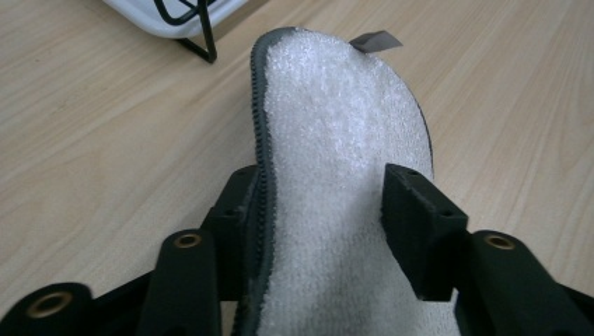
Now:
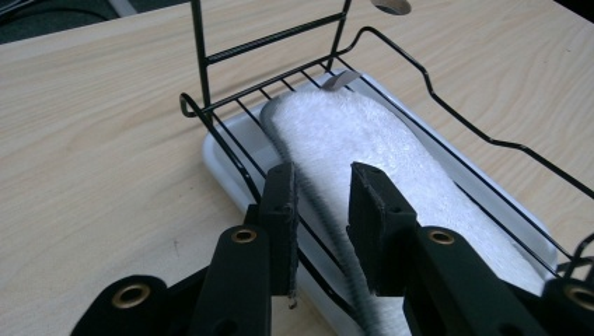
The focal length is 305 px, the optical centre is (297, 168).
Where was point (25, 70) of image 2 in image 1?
out of view
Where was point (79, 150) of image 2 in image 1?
out of view
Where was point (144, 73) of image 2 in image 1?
out of view
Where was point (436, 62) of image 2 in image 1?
out of view
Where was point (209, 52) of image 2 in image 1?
out of view
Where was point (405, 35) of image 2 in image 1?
out of view
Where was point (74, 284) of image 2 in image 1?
out of view
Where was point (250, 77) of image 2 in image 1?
out of view
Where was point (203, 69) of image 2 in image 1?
out of view
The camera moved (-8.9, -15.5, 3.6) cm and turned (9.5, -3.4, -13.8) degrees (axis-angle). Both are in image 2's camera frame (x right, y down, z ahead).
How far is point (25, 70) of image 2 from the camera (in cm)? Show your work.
Same point in image 1: out of view, so can't triangulate
Depth by eye ≈ 21.0 cm
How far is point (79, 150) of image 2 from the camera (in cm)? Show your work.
Same point in image 1: out of view, so can't triangulate
Depth by eye ≈ 18.4 cm
